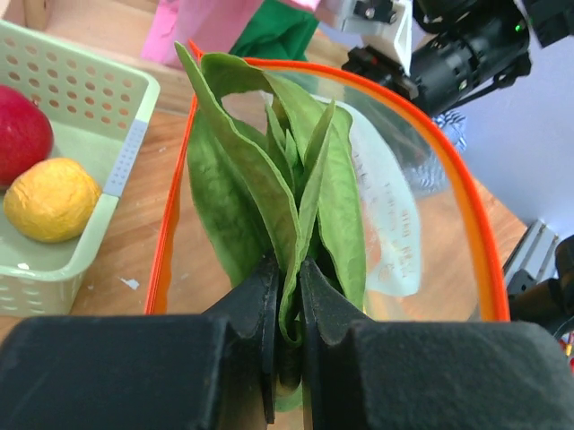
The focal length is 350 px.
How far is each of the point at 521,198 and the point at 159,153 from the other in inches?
26.63

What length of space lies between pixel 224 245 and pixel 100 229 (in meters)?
0.11

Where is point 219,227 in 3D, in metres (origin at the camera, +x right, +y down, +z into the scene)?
(-0.028, 0.004, 0.135)

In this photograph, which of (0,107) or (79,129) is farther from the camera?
(79,129)

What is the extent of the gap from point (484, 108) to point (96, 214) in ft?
2.35

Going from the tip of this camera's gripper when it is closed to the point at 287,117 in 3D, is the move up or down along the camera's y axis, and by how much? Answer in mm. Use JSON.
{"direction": "up", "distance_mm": 56}

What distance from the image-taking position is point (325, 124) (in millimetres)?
125

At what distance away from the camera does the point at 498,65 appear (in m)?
0.28

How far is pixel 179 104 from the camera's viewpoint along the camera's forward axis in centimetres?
40.6

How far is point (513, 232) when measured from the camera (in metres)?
0.60

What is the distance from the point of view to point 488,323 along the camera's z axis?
3.5 cm

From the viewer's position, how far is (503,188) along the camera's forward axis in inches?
27.74

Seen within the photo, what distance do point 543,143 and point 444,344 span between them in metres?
0.77

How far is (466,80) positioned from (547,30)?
2.26 inches

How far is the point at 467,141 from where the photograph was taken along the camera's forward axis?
28.37 inches

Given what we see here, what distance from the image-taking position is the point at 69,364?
1.25 inches

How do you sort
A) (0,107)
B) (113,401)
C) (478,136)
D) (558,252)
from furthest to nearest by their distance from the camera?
(478,136)
(558,252)
(0,107)
(113,401)

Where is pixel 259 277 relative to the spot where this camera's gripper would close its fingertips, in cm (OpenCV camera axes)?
(-1.0, 0.0, -3.8)

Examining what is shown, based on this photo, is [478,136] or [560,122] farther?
[478,136]

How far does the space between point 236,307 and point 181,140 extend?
0.35m

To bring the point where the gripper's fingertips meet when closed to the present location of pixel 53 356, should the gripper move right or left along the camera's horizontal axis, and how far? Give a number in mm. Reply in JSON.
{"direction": "left", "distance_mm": 21}

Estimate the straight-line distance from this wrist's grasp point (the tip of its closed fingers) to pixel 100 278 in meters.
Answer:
0.19

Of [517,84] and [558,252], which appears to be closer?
[558,252]

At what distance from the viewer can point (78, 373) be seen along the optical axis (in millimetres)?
31

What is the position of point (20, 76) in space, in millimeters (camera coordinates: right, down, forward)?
(-237, -123, 301)

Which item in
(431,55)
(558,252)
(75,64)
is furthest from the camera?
(558,252)

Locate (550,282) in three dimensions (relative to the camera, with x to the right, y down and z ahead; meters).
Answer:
(0.310, 0.077, 0.416)
